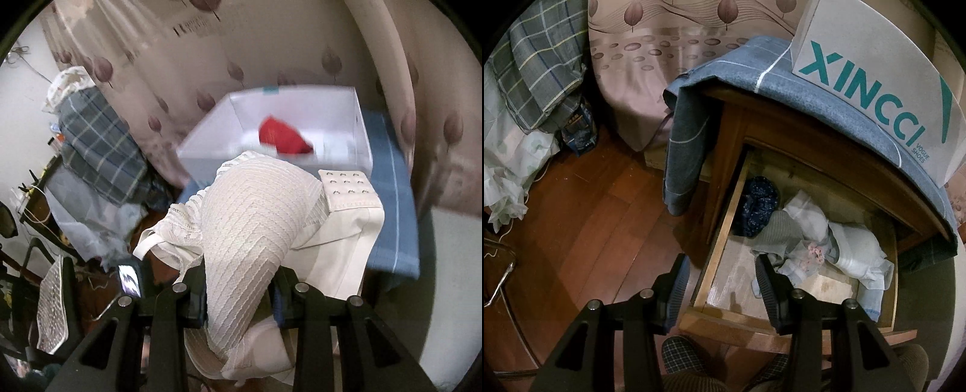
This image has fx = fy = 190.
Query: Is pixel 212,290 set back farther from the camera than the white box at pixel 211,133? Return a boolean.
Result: False
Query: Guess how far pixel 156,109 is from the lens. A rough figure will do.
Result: Roughly 60 cm.
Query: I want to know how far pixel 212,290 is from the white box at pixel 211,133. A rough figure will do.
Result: Roughly 35 cm.
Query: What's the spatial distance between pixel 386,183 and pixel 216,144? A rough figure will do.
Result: Roughly 35 cm.
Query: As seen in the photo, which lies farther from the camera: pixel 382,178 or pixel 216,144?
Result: Pixel 216,144.
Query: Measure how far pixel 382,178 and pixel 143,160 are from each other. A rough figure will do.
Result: Roughly 109 cm.
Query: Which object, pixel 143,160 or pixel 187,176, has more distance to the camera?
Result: Pixel 143,160.
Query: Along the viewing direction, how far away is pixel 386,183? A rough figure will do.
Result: Roughly 25 cm.
